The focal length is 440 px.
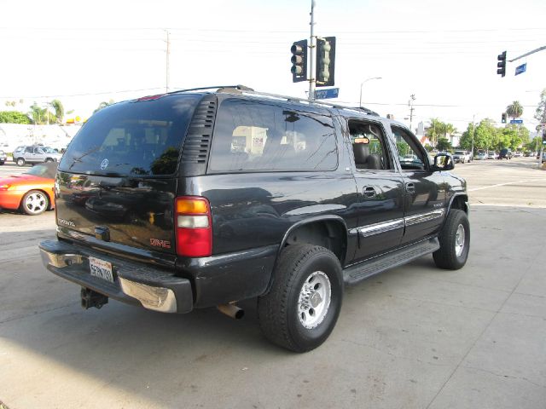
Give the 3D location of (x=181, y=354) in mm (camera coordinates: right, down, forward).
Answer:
(-713, 1165, 3396)

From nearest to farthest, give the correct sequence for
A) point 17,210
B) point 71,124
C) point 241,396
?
point 241,396 < point 17,210 < point 71,124

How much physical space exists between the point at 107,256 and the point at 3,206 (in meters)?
8.29

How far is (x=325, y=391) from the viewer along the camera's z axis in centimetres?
288

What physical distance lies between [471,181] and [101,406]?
2409 cm

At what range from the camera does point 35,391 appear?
287 cm

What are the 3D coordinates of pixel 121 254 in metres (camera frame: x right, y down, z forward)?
(-1.07, 0.35, 3.08)

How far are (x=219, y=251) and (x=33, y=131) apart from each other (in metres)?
64.7

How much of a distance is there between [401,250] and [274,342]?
2160 millimetres

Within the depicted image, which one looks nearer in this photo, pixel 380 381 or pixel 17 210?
pixel 380 381

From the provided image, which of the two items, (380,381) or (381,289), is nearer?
(380,381)

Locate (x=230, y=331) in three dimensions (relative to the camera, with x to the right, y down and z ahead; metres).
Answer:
(-0.37, 1.11, 3.82)

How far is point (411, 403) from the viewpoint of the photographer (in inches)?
109

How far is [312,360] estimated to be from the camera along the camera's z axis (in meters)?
3.30

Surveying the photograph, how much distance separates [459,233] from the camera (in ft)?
19.3

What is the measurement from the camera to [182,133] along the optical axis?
9.41 feet

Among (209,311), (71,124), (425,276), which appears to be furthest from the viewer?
(71,124)

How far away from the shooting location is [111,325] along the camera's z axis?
3896 mm

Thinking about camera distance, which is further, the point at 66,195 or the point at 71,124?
the point at 71,124

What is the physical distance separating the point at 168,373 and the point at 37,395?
2.73 ft

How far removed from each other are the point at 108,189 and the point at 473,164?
5523 cm

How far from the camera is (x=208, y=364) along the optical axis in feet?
10.6

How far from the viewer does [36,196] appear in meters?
10.2
